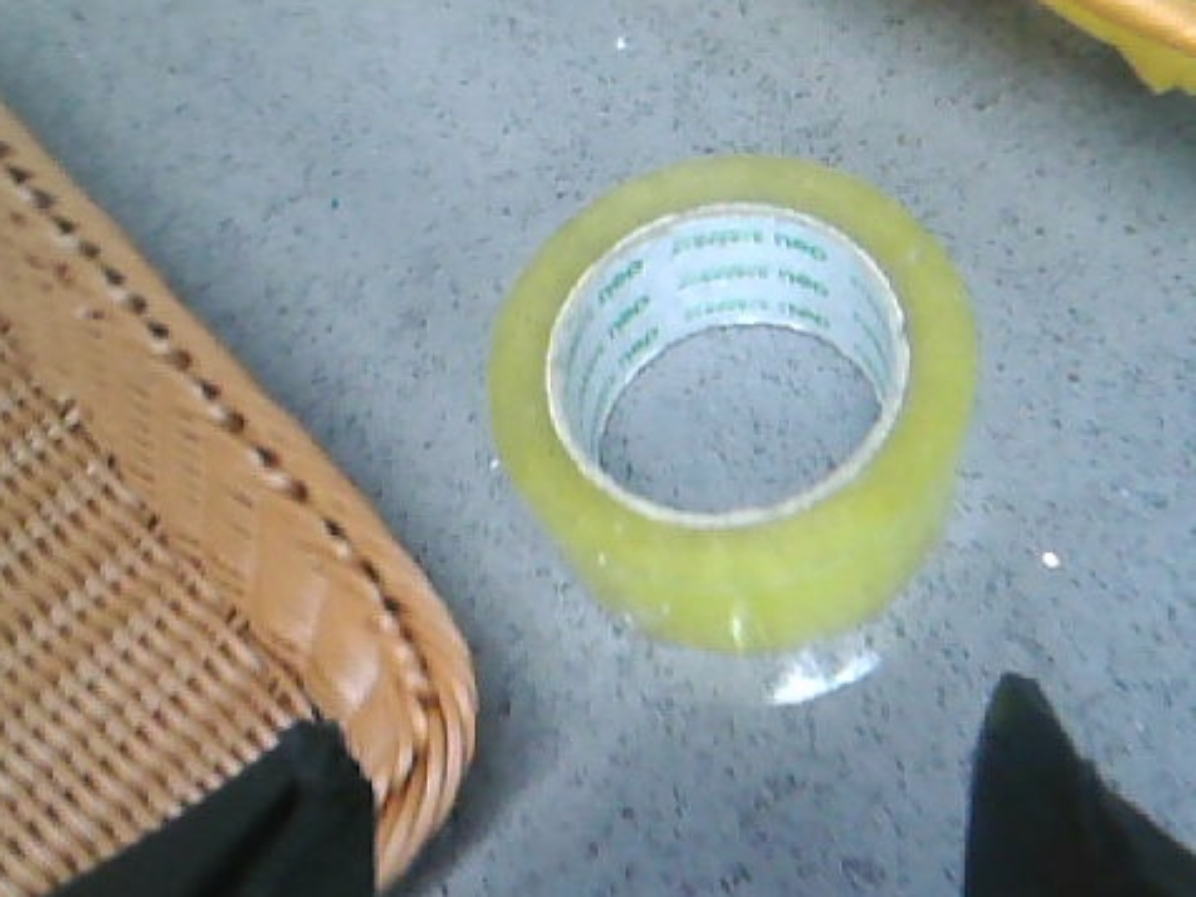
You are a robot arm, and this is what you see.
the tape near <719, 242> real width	10.8 centimetres.
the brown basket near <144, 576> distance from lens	31.2 centimetres.
